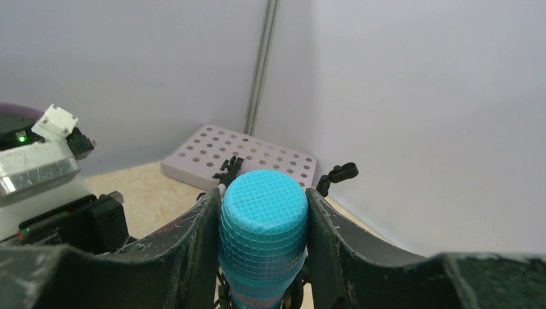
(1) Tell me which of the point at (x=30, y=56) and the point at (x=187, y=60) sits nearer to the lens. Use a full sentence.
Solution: Looking at the point at (x=30, y=56) and the point at (x=187, y=60), what sits nearer the lens is the point at (x=30, y=56).
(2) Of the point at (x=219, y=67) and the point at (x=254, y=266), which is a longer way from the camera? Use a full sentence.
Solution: Of the point at (x=219, y=67) and the point at (x=254, y=266), the more distant from the viewpoint is the point at (x=219, y=67).
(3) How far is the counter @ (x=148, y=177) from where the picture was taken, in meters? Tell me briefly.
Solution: Measured from the camera, the counter @ (x=148, y=177) is 0.747 m away.
